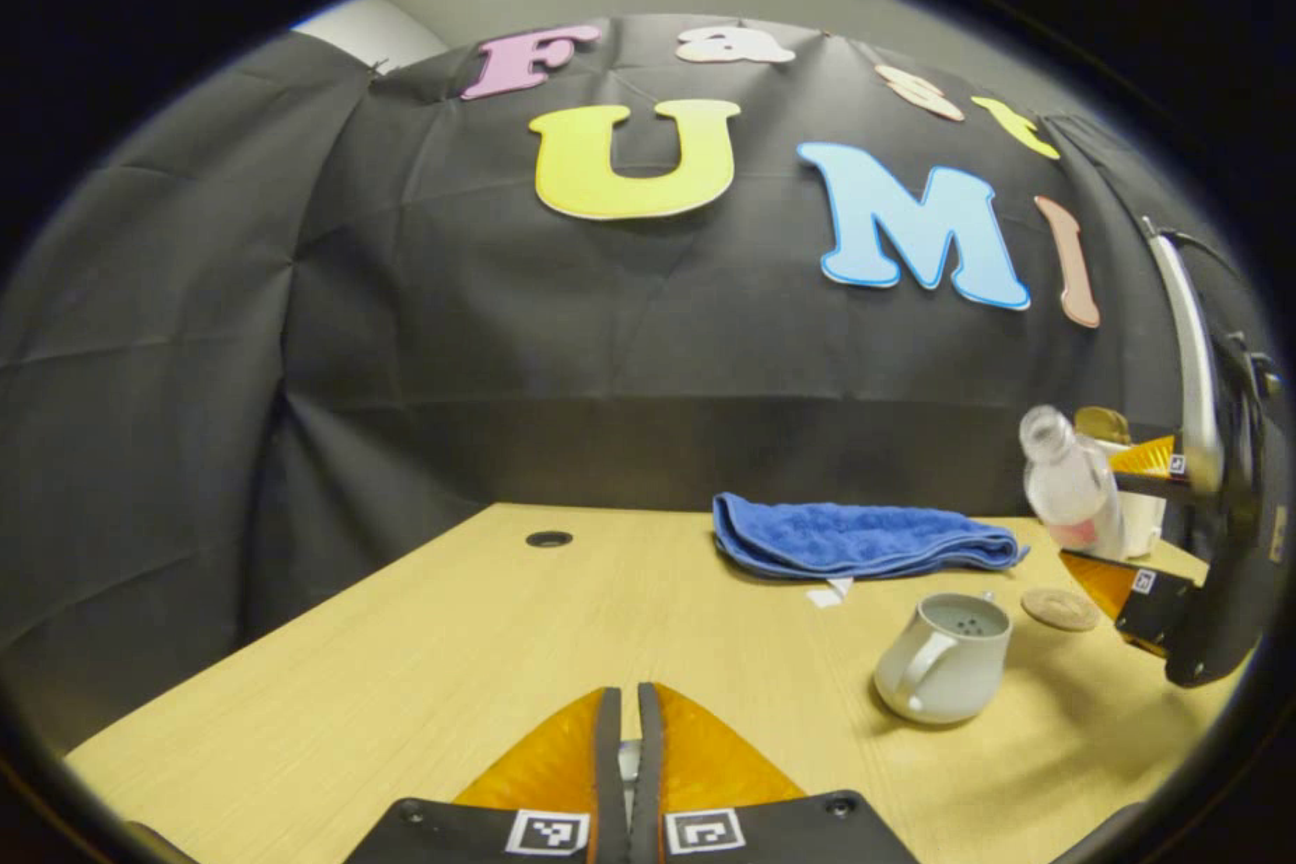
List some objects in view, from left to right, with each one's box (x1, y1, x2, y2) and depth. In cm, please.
blue towel: [714, 493, 1027, 580], 45.1 cm
white ceramic mug: [875, 592, 1012, 724], 17.6 cm

